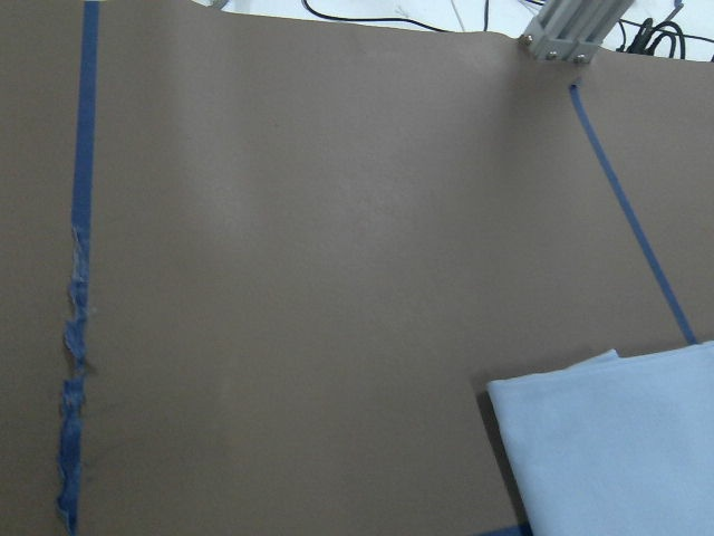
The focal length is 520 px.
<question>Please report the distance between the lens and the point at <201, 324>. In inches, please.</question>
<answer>11.1</answer>
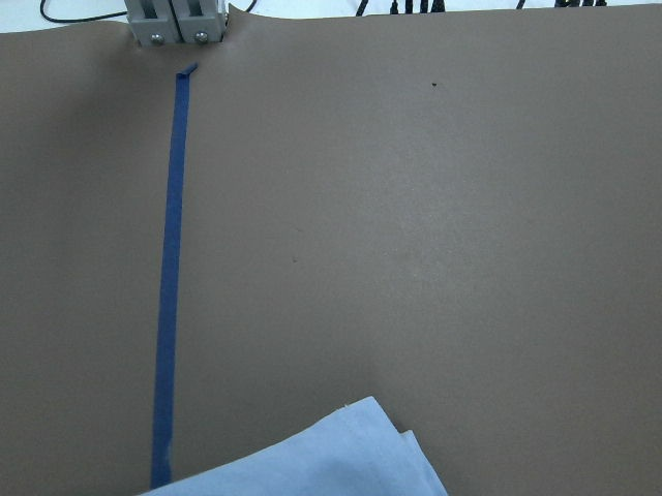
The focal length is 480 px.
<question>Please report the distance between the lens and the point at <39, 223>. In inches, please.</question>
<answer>11.7</answer>
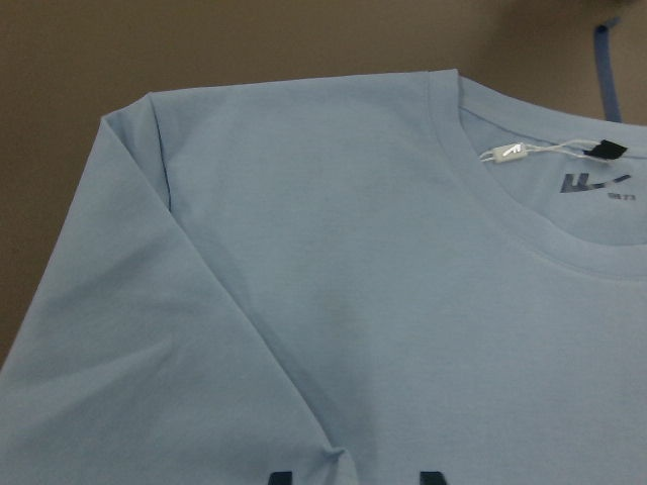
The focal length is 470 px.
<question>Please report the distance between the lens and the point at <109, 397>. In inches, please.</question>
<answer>7.1</answer>
